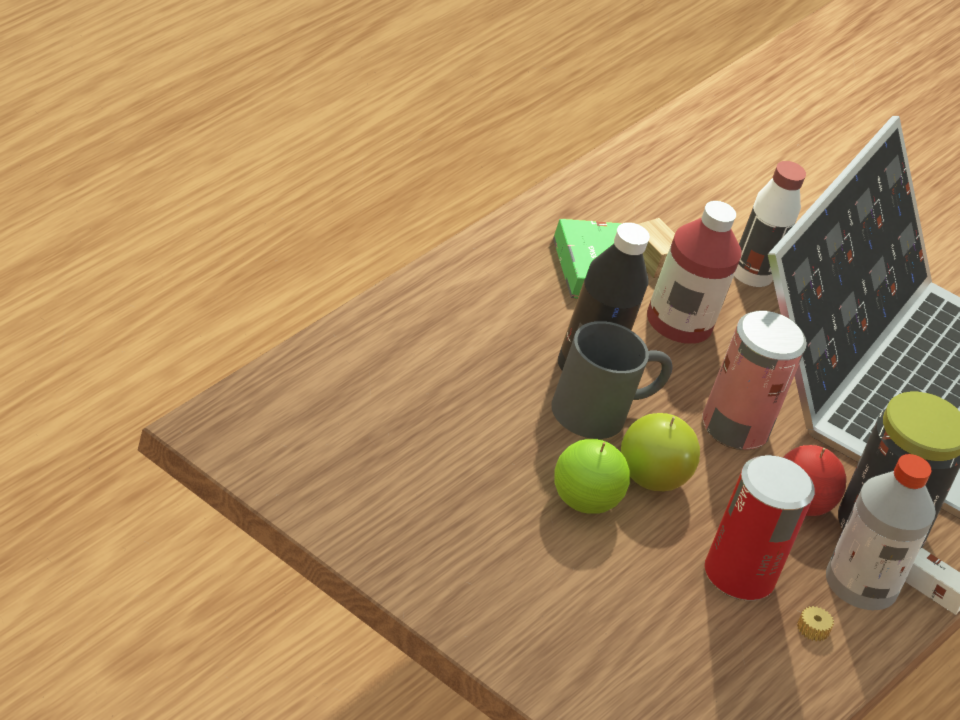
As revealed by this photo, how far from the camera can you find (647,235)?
2908 mm

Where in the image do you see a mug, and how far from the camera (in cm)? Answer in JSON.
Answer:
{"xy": [604, 379], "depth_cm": 288.5}

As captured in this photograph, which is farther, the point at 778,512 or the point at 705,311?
the point at 705,311

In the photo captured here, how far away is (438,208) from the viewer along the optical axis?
4170mm

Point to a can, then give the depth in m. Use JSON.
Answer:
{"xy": [759, 527], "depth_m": 2.756}

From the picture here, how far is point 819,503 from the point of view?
2889mm

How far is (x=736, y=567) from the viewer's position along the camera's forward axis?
9.155 ft

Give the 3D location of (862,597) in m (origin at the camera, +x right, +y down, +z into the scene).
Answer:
(0.340, 0.211, 2.838)

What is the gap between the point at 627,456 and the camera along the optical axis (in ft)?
9.419

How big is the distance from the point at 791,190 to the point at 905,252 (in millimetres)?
150

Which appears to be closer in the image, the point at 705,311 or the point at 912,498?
the point at 912,498

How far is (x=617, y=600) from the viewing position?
2.778 meters

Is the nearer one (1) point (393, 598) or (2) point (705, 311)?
(1) point (393, 598)

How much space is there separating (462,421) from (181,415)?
0.262 meters

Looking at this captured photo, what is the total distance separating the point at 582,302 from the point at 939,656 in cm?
101.1

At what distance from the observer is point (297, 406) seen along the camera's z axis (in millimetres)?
2866

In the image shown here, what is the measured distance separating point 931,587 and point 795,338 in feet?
0.844

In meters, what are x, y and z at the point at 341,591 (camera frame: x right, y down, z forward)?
(-0.118, 0.198, 2.724)

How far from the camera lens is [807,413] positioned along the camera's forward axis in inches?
117.99
